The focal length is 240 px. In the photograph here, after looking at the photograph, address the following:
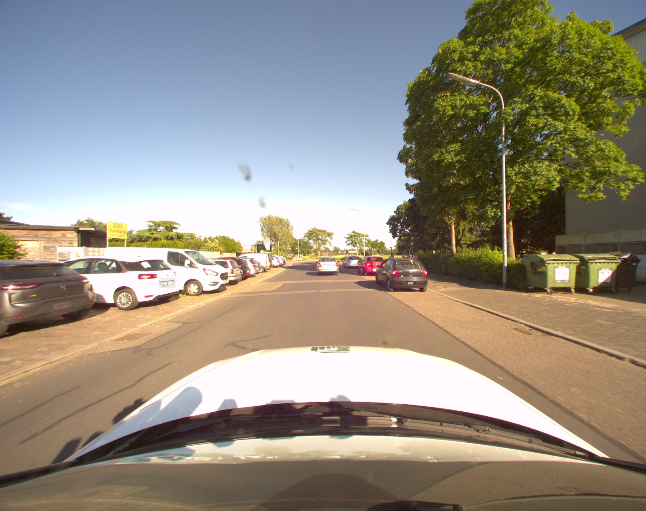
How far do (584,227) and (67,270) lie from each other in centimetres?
2904

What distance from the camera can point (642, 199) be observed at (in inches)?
633

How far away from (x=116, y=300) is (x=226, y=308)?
315 centimetres

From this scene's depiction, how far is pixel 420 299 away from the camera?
28.4ft

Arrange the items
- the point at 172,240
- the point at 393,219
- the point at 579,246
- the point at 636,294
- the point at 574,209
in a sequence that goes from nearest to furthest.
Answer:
the point at 636,294, the point at 579,246, the point at 574,209, the point at 172,240, the point at 393,219

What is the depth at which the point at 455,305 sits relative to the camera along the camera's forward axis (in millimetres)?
7629

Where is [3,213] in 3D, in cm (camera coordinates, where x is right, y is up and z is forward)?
(-7013, 862, 5237)

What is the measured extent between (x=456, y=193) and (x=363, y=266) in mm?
8497

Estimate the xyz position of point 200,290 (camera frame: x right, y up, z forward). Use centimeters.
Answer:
(-506, -145, 965)

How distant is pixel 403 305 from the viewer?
7.53 meters

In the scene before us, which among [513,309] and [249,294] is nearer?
[513,309]

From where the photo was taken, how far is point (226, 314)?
6.86m

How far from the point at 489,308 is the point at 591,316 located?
2055 mm

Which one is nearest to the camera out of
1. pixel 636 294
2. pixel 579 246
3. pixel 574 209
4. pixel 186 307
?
pixel 186 307

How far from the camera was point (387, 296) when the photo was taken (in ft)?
30.0

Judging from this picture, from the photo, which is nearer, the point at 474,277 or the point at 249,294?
the point at 249,294

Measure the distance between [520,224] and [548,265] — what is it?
31.5m

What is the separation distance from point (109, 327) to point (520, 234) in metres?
45.1

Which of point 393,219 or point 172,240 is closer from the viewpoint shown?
point 172,240

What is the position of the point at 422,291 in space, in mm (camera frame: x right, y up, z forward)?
(4103, -1608, 10456)

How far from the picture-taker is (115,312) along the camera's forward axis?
23.4 feet

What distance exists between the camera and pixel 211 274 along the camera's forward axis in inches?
405

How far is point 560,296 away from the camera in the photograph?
8.05 m
